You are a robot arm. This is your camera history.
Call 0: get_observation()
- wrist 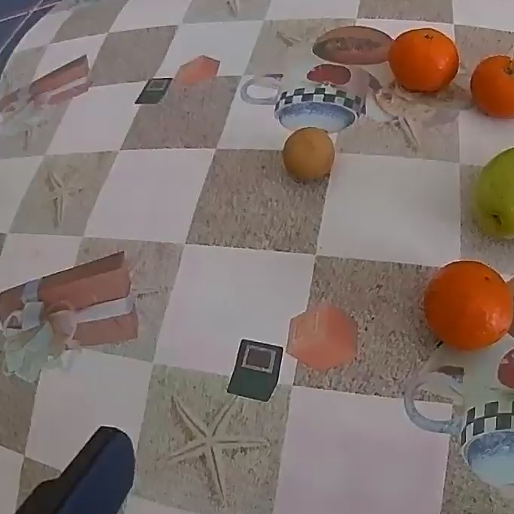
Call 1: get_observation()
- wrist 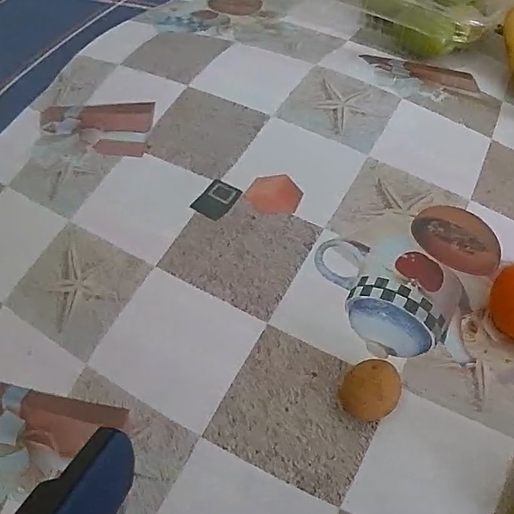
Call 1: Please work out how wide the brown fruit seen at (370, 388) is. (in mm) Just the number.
26

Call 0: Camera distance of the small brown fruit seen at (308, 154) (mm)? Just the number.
213

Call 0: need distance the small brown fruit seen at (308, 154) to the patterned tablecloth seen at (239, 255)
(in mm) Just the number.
59

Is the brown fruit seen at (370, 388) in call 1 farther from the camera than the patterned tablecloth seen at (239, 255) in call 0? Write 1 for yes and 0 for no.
0

